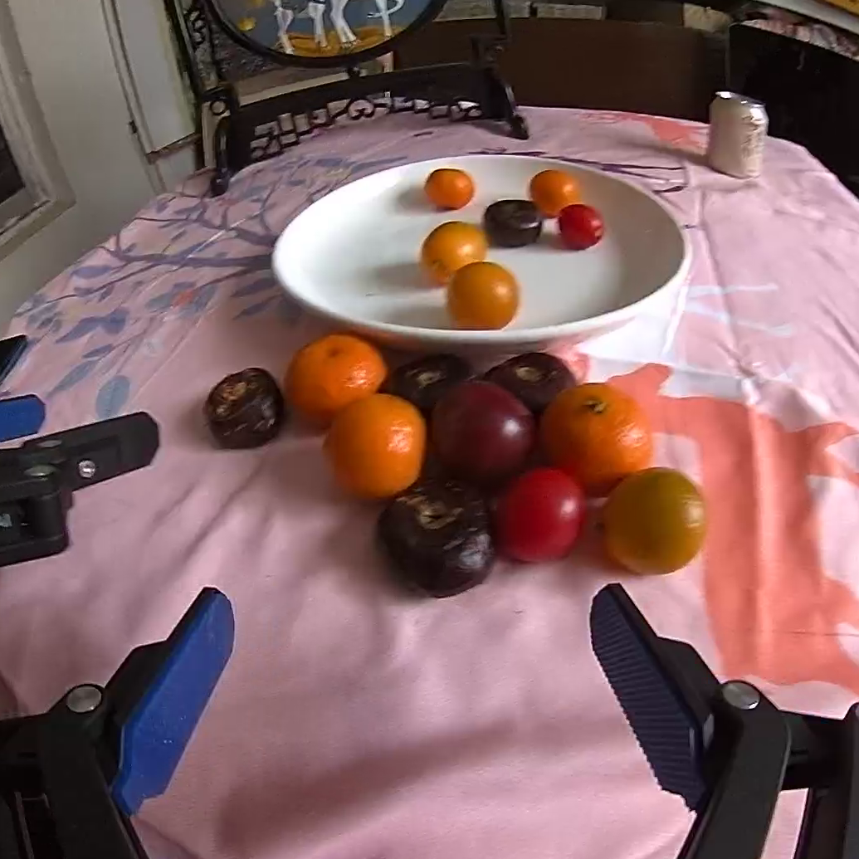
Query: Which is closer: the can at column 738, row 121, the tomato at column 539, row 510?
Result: the tomato
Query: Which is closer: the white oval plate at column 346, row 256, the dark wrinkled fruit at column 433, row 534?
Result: the dark wrinkled fruit
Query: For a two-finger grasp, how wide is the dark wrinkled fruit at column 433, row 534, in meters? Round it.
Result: 0.04 m
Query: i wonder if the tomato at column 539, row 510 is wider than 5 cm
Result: nope
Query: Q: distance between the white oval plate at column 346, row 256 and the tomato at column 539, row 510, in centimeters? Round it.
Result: 24 cm
